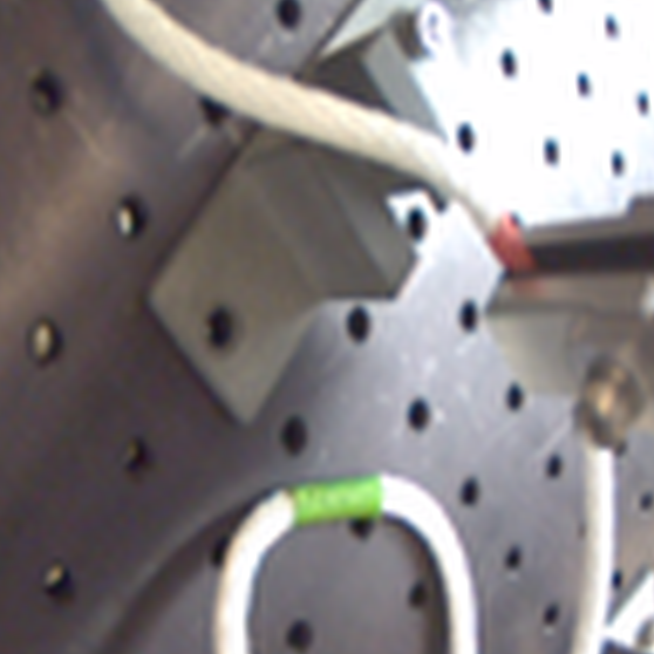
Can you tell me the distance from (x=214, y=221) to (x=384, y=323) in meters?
0.046

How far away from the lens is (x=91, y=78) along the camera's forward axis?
0.411 ft

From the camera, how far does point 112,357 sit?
130 mm

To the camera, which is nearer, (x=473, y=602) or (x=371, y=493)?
(x=371, y=493)

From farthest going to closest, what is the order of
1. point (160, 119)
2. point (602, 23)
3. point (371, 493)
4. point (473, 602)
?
point (602, 23), point (473, 602), point (371, 493), point (160, 119)

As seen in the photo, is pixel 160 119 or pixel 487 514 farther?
pixel 487 514

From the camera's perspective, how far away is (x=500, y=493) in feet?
0.610

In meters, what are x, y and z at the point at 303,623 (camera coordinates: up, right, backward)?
(-0.050, -0.006, -0.157)

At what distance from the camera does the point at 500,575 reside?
0.188 metres

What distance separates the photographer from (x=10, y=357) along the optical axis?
119mm

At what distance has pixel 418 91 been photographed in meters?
0.132

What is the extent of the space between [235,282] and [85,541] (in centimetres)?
4.8

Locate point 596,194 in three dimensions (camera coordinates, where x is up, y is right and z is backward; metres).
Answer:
(0.031, 0.082, -0.208)

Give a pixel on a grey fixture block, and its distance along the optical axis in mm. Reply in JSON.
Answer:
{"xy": [282, 241], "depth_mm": 146}

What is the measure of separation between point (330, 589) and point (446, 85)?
9.4 cm

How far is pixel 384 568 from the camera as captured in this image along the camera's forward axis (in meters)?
0.165

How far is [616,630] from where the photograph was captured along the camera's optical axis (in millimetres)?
216

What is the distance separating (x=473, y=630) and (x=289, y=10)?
12.2 cm
